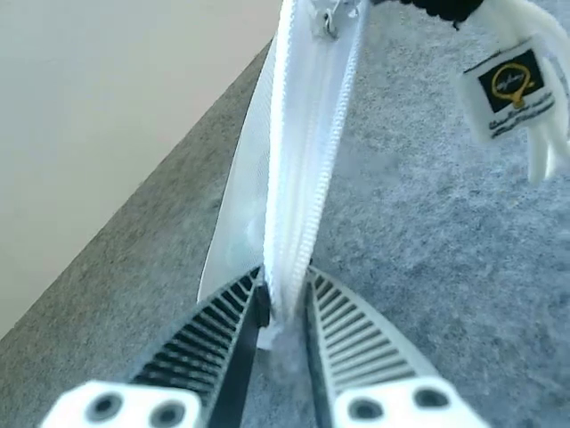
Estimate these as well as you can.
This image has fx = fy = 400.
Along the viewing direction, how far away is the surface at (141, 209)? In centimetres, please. 41.8 cm
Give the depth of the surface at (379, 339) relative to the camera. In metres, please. 0.095 m
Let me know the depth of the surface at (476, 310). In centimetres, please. 20.2 cm
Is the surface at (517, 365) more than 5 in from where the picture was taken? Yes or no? Yes
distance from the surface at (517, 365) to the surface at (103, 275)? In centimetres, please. 34.9 cm
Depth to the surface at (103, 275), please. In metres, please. 0.390 m
